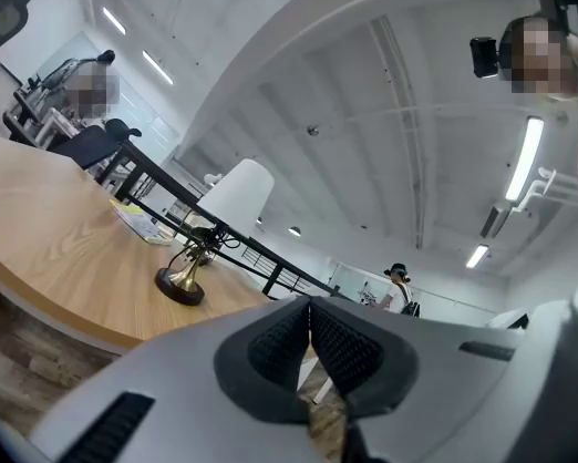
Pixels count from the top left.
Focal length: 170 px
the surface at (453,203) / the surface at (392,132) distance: 1.92 m.
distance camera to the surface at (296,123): 3.08 m.
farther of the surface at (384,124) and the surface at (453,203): The surface at (453,203).
